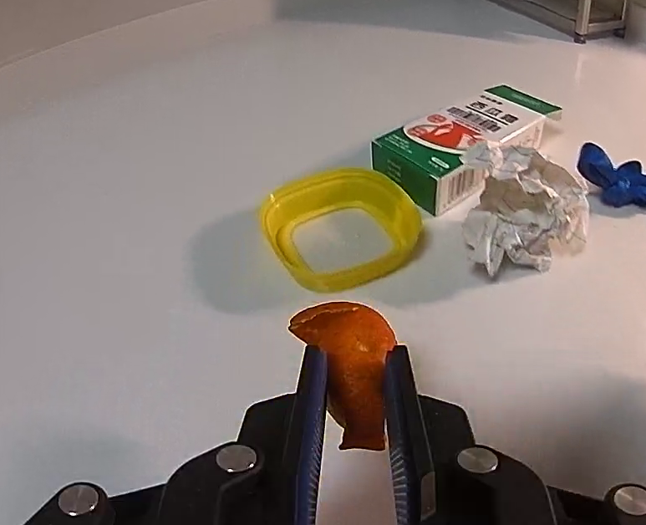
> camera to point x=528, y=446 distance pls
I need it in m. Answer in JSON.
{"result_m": 0.169}
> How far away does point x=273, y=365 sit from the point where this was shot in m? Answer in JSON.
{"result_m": 0.208}
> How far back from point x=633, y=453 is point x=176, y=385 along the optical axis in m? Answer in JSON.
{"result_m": 0.045}
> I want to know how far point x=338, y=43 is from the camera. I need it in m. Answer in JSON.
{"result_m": 0.463}
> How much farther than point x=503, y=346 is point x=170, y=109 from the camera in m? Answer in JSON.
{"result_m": 0.189}
